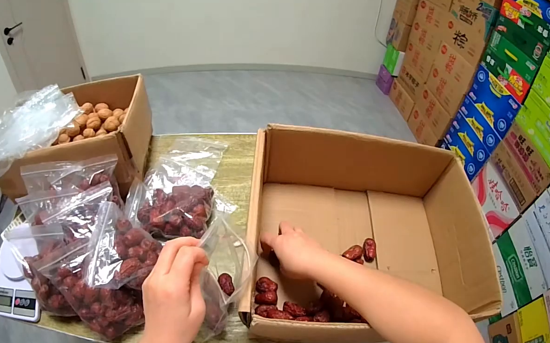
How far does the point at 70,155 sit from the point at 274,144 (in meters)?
0.385

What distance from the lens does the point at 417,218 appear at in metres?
0.595

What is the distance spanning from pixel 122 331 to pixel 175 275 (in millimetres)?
243

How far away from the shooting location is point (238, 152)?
2.345 ft

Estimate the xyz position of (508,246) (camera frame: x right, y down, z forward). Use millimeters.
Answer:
(1211, 321, 1060)

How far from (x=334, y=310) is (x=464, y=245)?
11.52 inches

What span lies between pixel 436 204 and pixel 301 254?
38.7 centimetres

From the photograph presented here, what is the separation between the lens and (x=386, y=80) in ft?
8.078

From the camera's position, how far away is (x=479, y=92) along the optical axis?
134.6 centimetres

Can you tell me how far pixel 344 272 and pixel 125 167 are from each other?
44.1cm

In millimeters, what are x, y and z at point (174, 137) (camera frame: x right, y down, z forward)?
(-269, -97, 736)

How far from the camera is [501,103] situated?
3.894ft

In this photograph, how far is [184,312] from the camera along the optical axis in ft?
0.818

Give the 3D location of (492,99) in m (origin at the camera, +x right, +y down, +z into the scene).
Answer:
(1.243, -0.455, 1.243)

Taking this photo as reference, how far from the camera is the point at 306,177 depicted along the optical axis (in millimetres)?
592

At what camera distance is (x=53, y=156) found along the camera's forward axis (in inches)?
16.32

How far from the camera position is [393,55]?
229.5 centimetres

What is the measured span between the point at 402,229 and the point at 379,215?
6.0 cm
